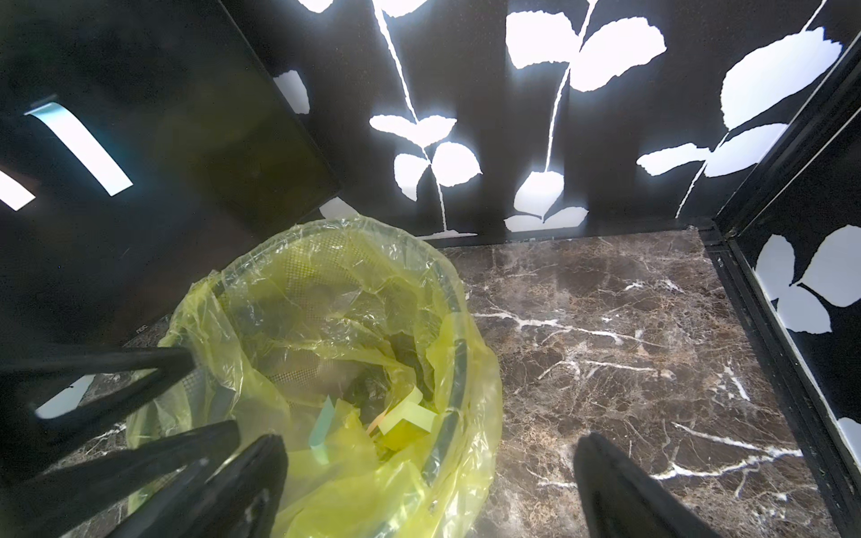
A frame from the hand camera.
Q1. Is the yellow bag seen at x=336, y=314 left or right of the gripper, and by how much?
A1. 4.2 in left or so.

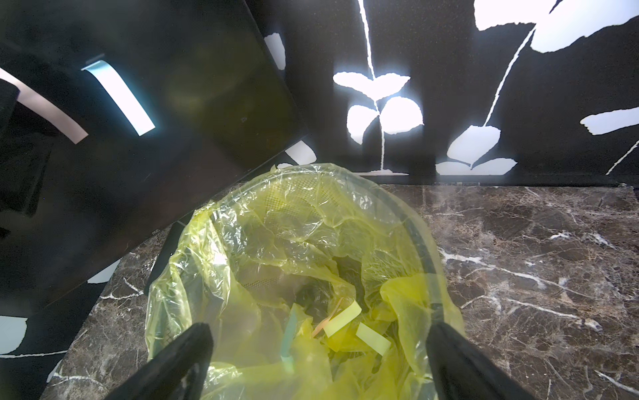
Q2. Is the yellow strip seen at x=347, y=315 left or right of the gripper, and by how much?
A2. 1.9 in right or so.

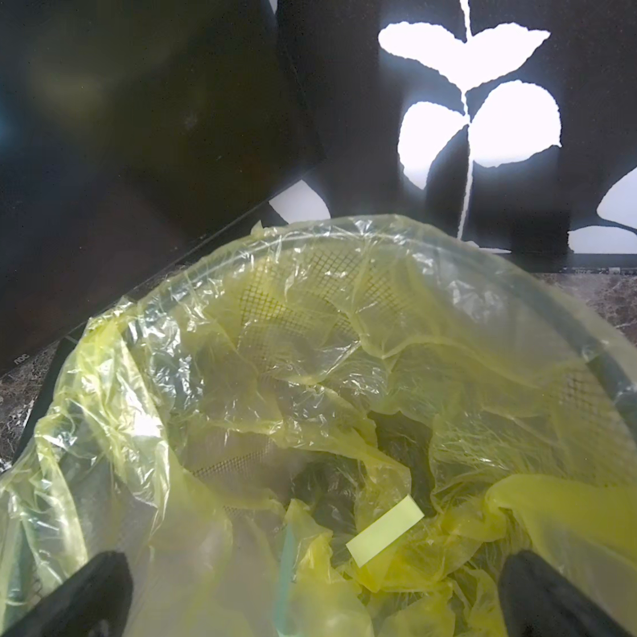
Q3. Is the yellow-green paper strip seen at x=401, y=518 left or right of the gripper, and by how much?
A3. 2.9 in right or so.

